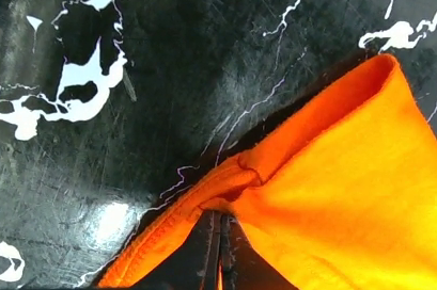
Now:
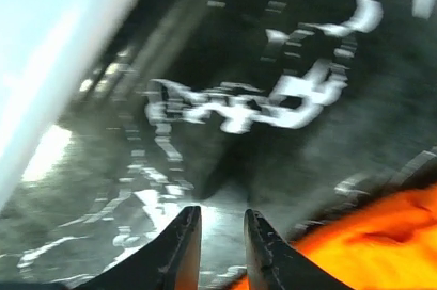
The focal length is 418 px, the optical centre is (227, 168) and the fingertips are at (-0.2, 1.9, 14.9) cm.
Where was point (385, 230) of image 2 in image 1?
[220, 198]
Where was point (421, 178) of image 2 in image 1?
[246, 139]
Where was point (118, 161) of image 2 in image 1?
out of view
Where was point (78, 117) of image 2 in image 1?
out of view
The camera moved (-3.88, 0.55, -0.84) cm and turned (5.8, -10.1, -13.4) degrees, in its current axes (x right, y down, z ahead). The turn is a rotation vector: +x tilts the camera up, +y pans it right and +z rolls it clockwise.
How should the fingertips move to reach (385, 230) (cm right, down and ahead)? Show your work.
Match in image 1: (220, 198)
Lens distortion: small
Corrected for the turn = (220, 198) rotated by (-5.8, 10.1, 13.4) degrees = (282, 248)
Disparity in x = 282 - 385 = -103 px
Pixels from centre = 282 - 227 = 55 px
Depth = (focal length * move right - pixels from centre * move ahead) / disparity = (418 * (-3.88) - 55 * (-0.84)) / (-103) = (-1621.84 - (-46.2)) / (-103) = -1575.64 / (-103) = 15.3 cm
Right of the camera = (x - centre x) * depth / focal length = (385 - 227) * 15.3 / 418 = 5.8 cm
Down from the camera = (y - centre y) * depth / focal length = (230 - 168) * 15.3 / 418 = 2.3 cm
Offset = (right, down, depth) - fingertips = (5.8, 2.3, 15.3) - (-0.2, 1.9, 14.9) = (6.0, 0.4, 0.4) cm
Between the fingers? no
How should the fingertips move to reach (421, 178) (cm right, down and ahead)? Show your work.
Match in image 1: (246, 139)
Lens distortion: small
Corrected for the turn = (246, 139) rotated by (-5.8, 10.1, 13.4) degrees = (322, 195)
Disparity in x = 322 - 421 = -99 px
Pixels from centre = 322 - 227 = 95 px
Depth = (focal length * move right - pixels from centre * move ahead) / disparity = (418 * (-3.88) - 95 * (-0.84)) / (-99) = (-1621.84 - (-79.8)) / (-99) = -1542.04 / (-99) = 15.6 cm
Right of the camera = (x - centre x) * depth / focal length = (421 - 227) * 15.6 / 418 = 7.2 cm
Down from the camera = (y - centre y) * depth / focal length = (178 - 168) * 15.6 / 418 = 0.4 cm
Offset = (right, down, depth) - fingertips = (7.2, 0.4, 15.6) - (-0.2, 1.9, 14.9) = (7.4, -1.5, 0.7) cm
Between the fingers? no
